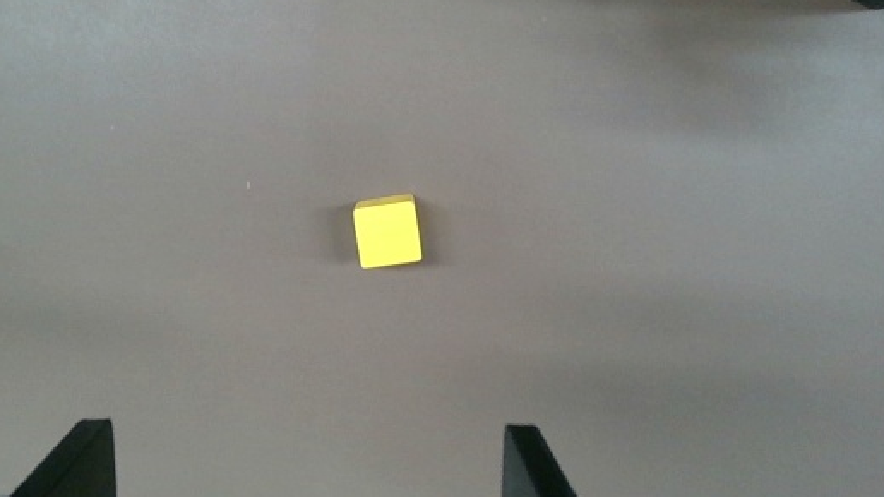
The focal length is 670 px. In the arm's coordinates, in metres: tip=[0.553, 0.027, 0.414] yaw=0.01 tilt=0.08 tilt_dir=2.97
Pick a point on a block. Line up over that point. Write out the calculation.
Block: pixel (388, 232)
Spot straight below the gripper: (376, 226)
Error right in the picture ≈ 0.009 m
Error up in the picture ≈ -0.005 m
Picture right, in the arm's axes = (cos(yaw), sin(yaw)) = (cos(0.01), sin(0.01)) = (1.000, 0.010)
Picture up, in the arm's axes = (-sin(yaw), cos(yaw)) = (-0.010, 1.000)
Move = error right · picture right + error up · picture up = 0.009 · (1.000, 0.010) + (-0.005) · (-0.010, 1.000) = (0.009, -0.005) m
New position = tip + move = (0.553, 0.027) + (0.009, -0.005) = (0.562, 0.022) m
Length of the move = √(0.009² + (-0.005)²) = 0.010 m
Already lined up (within 0.02 m)? 0.010 < 0.02, so yes
